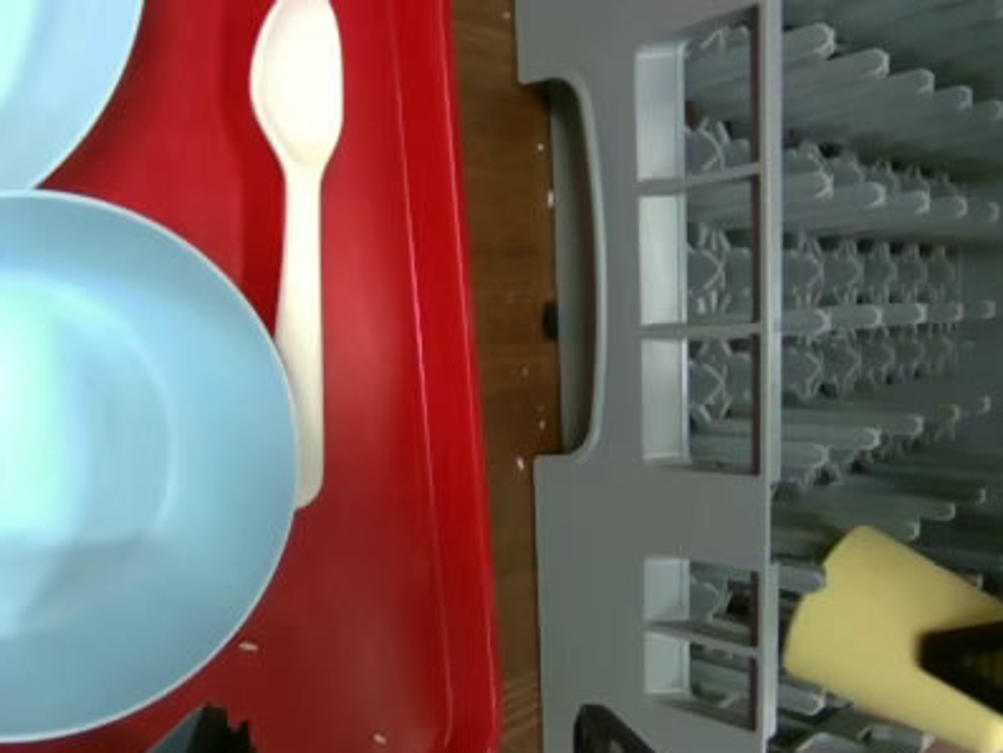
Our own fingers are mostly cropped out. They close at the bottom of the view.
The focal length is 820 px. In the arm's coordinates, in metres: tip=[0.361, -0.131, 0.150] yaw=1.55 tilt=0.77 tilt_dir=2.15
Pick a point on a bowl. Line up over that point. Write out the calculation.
Bowl: at (6, 468)
Going straight down, the gripper lands at: (36, 552)
Offset right in the picture ≈ -0.008 m
Offset up in the picture ≈ 0.023 m
Picture right, in the arm's axes = (cos(yaw), sin(yaw)) = (cos(1.55), sin(1.55)) = (0.021, 1.000)
Picture up, in the arm's axes = (-sin(yaw), cos(yaw)) = (-1.000, 0.021)
Move = offset right × picture right + offset up × picture up = -0.008 × (0.021, 1.000) + 0.023 × (-1.000, 0.021) = (-0.023, -0.008) m
Goal = tip + move = (0.361, -0.131) + (-0.023, -0.008) = (0.338, -0.139) m
Length of the move = √((-0.023)² + (-0.008)²) = 0.024 m
Already lined up (within 0.02 m)? 0.024 ≥ 0.02, so no
